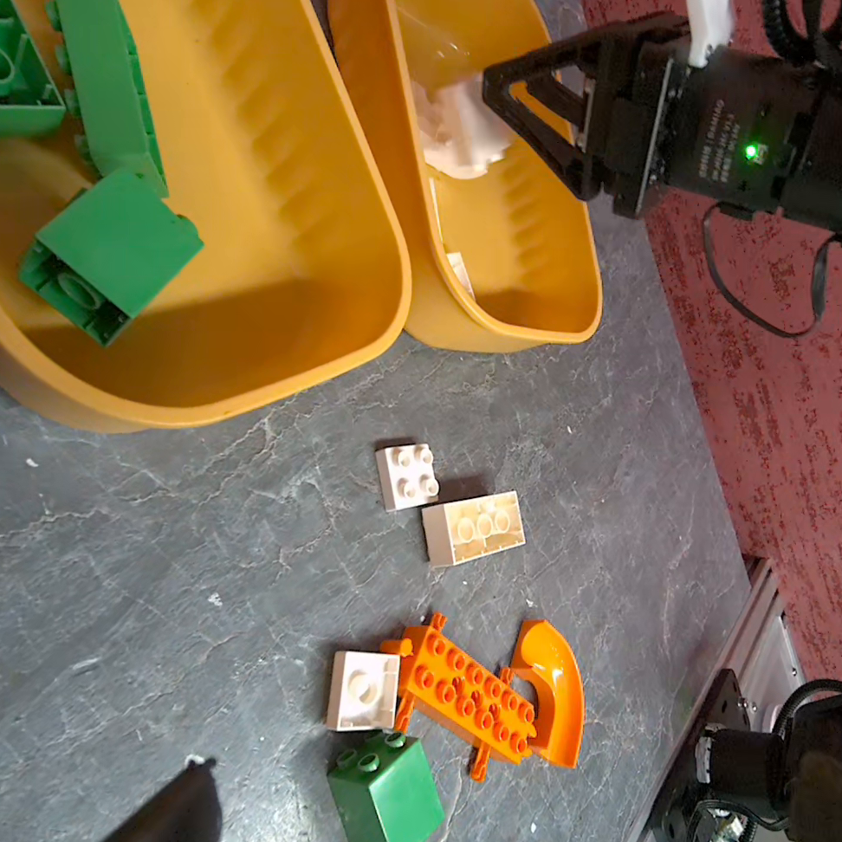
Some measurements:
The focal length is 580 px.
tool tip to the small green brick @ (83, 9), in tool frame

6.0 inches to the left, then 5.1 inches up, then 7.7 inches forward

